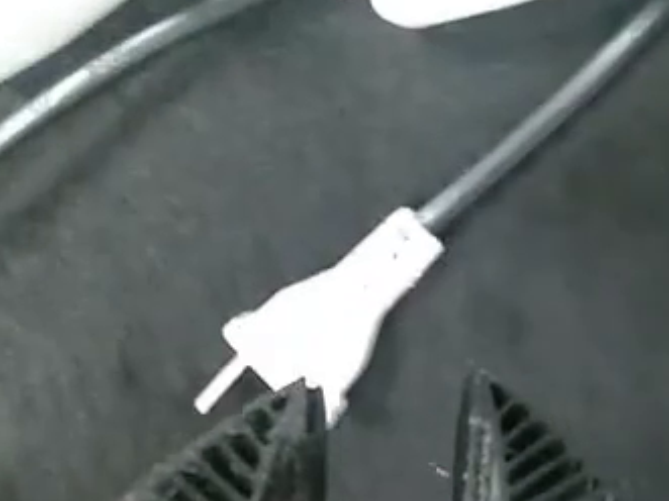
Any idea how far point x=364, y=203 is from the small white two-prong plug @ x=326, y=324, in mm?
About 23 mm.
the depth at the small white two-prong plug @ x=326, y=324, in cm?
Approximately 16.5 cm.
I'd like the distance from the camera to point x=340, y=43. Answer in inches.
It's roughly 6.3 in from the lens.
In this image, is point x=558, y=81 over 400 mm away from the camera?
no
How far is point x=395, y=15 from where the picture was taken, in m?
About 0.150 m.
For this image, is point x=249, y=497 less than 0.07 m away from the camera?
no
